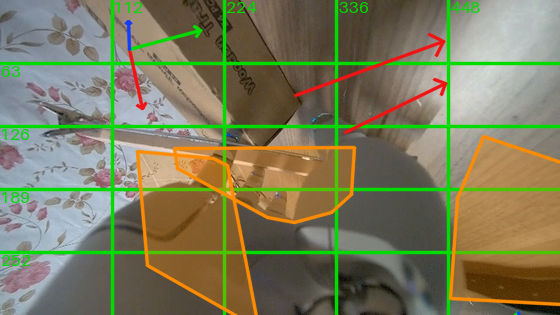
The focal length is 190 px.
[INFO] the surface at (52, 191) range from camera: 16 inches.
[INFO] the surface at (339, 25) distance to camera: 4 inches.
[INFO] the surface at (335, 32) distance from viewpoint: 4 inches.
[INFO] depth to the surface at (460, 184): 5 inches.
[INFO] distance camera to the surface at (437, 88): 4 inches.
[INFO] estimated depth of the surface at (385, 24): 3 inches.
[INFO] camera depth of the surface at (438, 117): 4 inches.
